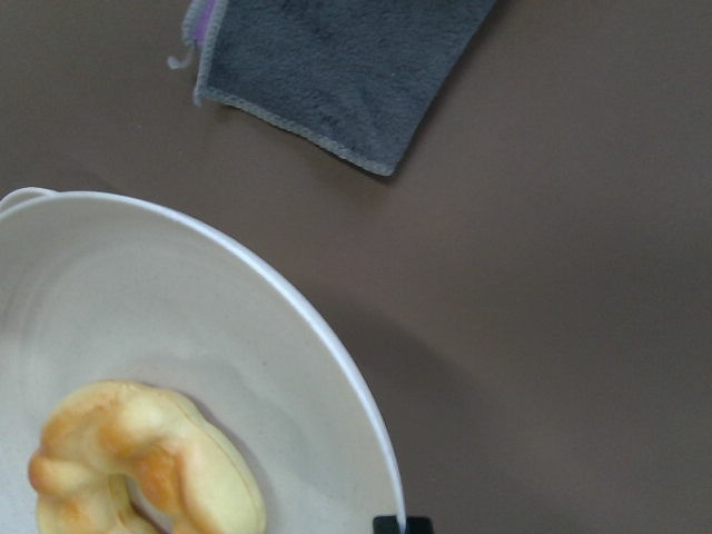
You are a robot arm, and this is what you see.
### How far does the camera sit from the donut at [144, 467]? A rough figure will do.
Its depth is about 0.19 m.

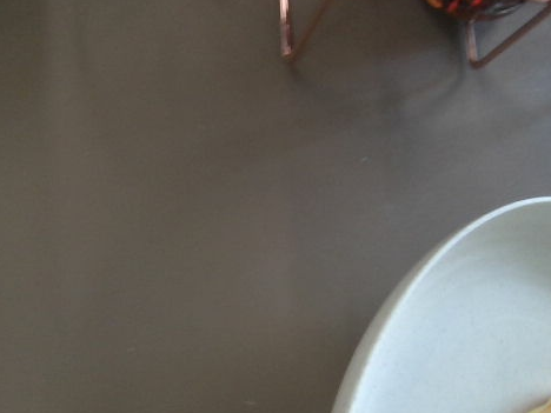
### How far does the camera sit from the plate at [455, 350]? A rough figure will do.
Its depth is about 0.19 m.

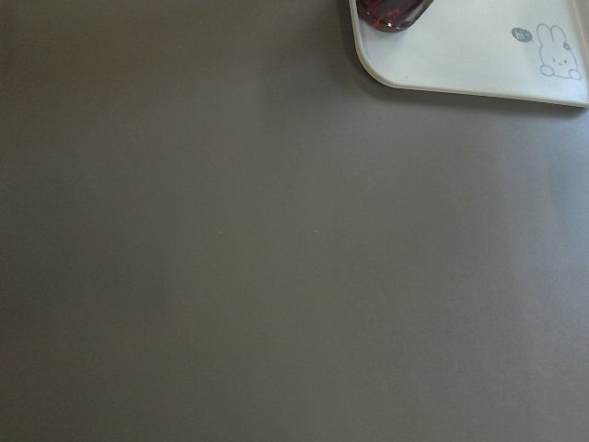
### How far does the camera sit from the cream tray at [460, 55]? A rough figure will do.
Its depth is about 0.38 m.

